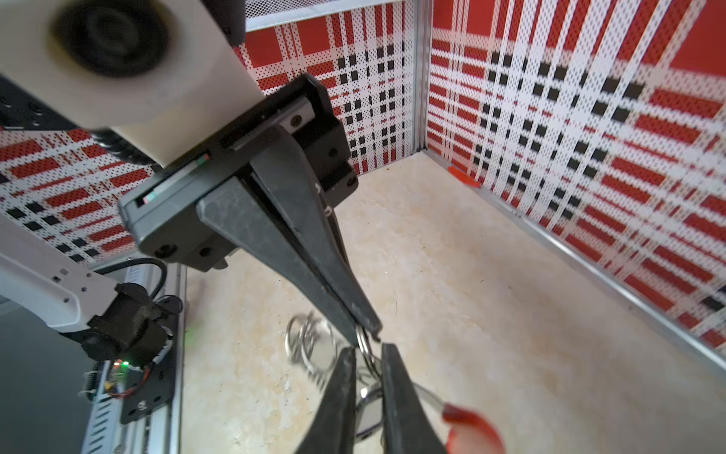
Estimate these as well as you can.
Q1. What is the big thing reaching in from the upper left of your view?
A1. It's a robot arm with a dark two-finger gripper on its end.

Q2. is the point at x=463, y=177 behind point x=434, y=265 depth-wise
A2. Yes.

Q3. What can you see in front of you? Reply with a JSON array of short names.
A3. ["robot arm with a dark two-finger gripper", "metal rings", "blurry red-tipped object", "light tabletop", "red, white and black plaid panels", "metal frame rails", "your own gripper fingers", "part of a white robot arm with a dark base"]

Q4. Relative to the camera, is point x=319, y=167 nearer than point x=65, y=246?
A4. Yes.

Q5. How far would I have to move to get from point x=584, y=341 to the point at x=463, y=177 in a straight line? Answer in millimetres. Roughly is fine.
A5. About 449 mm.

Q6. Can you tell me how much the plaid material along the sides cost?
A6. No, I can't tell its price from what I see.

